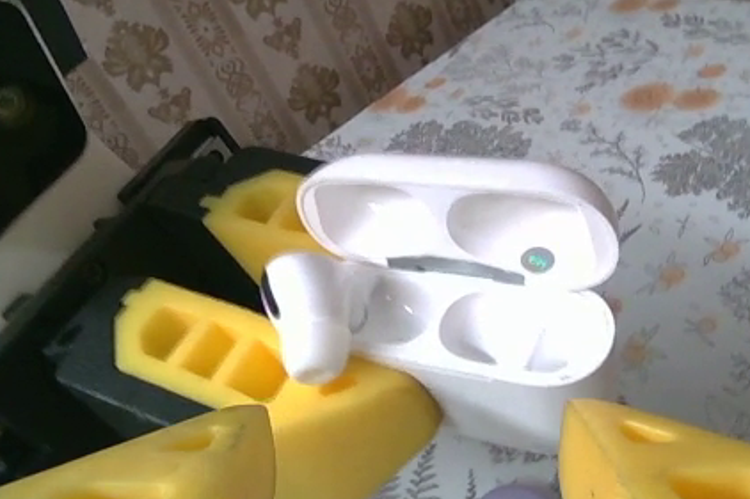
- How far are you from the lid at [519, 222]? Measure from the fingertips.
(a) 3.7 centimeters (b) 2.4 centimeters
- a
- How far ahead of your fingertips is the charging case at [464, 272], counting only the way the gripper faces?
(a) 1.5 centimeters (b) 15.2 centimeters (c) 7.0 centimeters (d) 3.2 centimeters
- d
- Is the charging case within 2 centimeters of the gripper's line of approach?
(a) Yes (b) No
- a
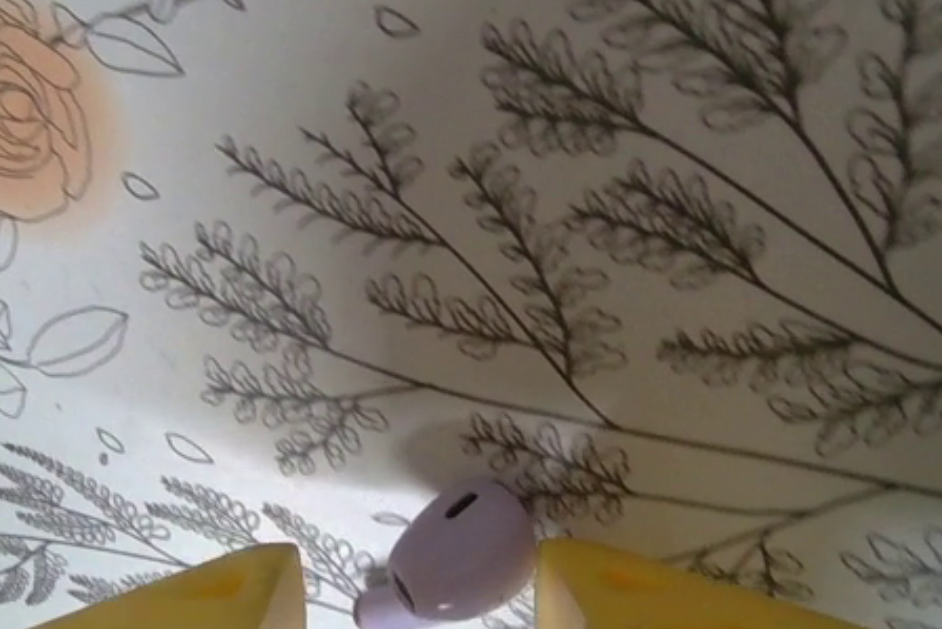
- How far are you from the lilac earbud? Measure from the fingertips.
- 0.6 centimeters
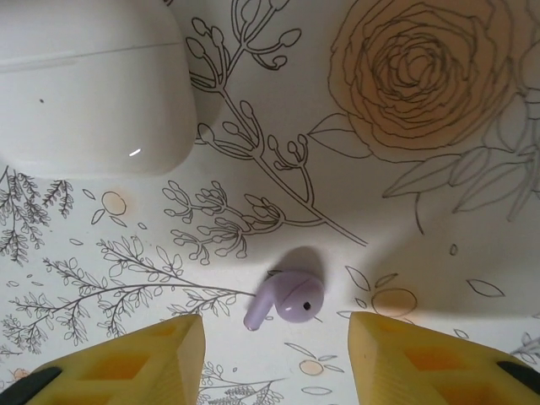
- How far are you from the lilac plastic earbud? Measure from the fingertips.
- 1.2 centimeters
